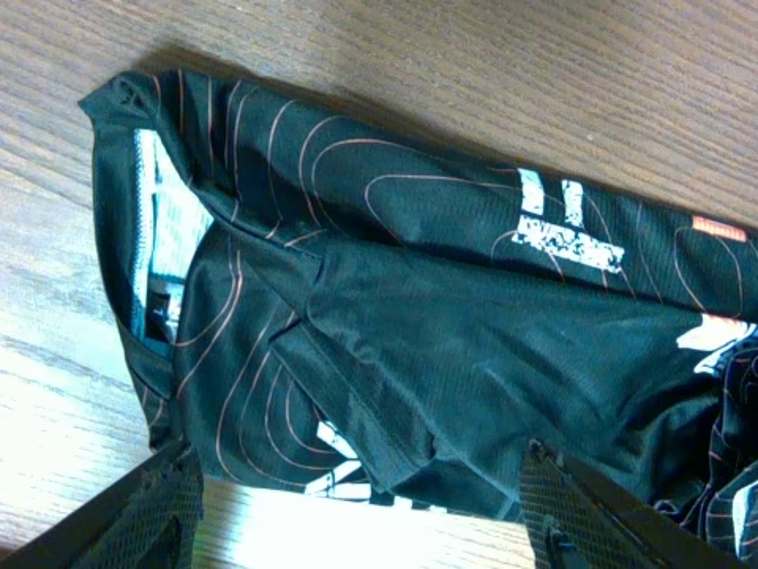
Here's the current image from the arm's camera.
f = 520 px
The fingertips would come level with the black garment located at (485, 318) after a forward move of 4.5 inches.
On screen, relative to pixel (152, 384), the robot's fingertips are lower.
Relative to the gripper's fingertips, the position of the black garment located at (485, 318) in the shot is higher.
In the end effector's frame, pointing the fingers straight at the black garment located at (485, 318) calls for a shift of 2.0 inches right and 1.3 inches down.
